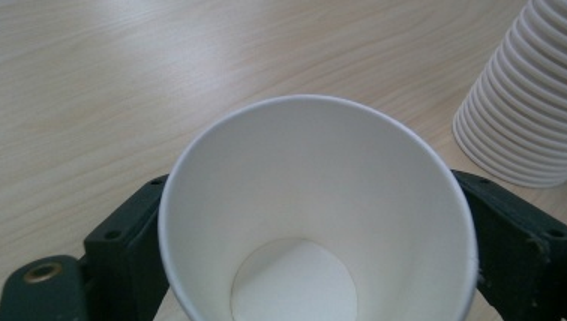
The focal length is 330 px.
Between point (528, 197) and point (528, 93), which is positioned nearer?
point (528, 93)

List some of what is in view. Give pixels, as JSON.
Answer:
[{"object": "cup", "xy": [318, 230]}]

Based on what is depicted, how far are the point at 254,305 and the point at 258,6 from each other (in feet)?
0.86

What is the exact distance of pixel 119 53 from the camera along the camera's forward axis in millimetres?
243

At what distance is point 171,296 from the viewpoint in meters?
0.14

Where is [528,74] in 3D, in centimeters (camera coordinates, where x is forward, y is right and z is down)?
(15.3, 11.5, -4.1)

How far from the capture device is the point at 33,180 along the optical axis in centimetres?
16.9

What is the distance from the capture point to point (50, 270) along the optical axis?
62 millimetres

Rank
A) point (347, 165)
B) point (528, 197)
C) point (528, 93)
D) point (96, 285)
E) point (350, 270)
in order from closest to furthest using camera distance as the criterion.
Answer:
point (96, 285) → point (347, 165) → point (350, 270) → point (528, 93) → point (528, 197)

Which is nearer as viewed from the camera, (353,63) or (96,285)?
(96,285)

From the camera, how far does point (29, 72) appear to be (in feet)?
0.73

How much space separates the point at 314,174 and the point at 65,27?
265mm

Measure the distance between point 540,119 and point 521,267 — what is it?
124 mm

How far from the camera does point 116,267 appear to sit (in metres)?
0.06

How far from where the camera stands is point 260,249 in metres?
0.14

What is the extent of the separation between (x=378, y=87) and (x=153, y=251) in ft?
0.66

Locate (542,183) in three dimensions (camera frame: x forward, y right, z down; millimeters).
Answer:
(181, 146, 13)

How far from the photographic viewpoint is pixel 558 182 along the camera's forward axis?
184 millimetres
